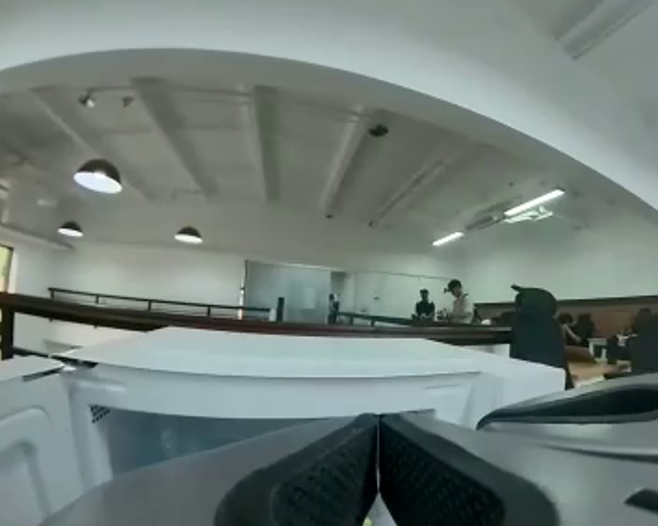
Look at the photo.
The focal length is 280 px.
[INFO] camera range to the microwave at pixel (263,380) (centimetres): 19.2
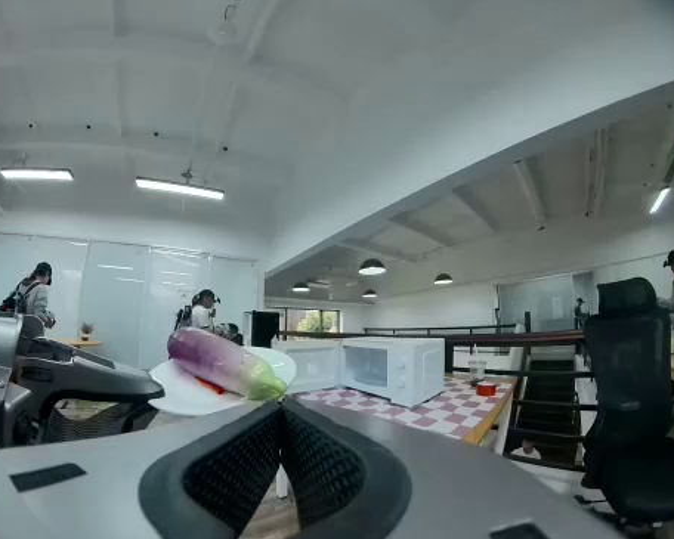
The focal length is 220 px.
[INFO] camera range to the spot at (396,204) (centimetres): 213.1
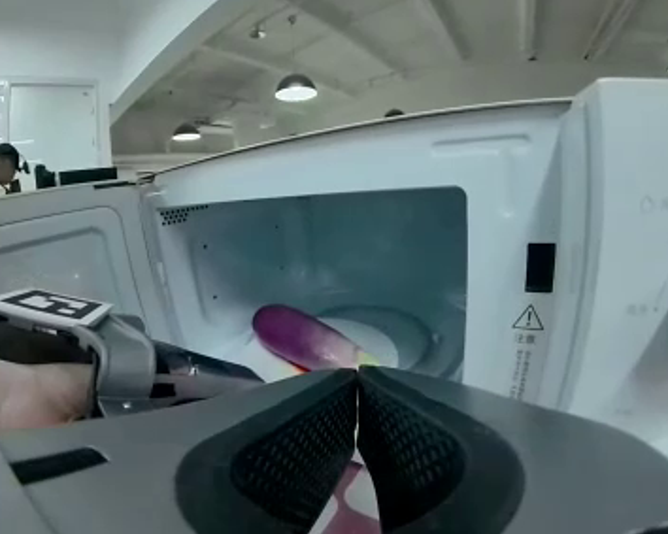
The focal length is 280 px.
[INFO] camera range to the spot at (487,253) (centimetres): 11.0
